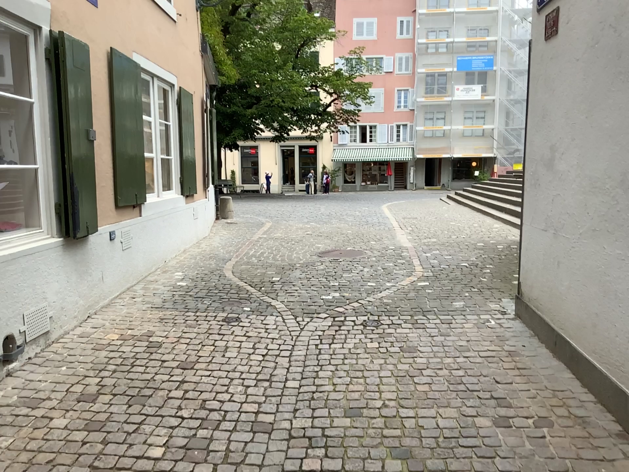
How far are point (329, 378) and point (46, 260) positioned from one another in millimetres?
2160

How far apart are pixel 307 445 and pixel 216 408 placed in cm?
64

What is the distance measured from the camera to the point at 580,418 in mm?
2758

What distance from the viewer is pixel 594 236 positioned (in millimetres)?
2969

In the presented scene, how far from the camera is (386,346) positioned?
154 inches

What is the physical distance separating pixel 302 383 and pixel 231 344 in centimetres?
88

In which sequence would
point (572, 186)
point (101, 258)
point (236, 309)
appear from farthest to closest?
point (236, 309) > point (101, 258) > point (572, 186)

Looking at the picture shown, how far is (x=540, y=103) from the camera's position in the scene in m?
3.82

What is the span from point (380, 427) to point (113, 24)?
14.3 ft

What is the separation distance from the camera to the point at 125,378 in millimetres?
3320

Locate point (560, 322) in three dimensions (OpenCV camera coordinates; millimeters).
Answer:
(1669, 571, 3482)

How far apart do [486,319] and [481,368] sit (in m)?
1.11

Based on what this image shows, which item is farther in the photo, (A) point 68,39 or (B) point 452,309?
(B) point 452,309

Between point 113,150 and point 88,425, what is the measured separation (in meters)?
2.88

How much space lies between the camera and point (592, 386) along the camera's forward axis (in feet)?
9.66

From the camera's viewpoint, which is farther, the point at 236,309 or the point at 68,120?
the point at 236,309

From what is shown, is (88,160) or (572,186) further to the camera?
(88,160)

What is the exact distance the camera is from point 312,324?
4.48 meters

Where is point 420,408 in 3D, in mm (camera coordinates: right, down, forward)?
(619, 959, 2922)

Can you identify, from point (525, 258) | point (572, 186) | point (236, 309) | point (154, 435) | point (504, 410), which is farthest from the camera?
point (236, 309)

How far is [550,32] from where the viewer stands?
3.64 meters

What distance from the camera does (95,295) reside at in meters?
4.39

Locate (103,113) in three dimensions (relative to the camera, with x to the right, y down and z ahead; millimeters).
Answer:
(-1825, -1090, 4633)
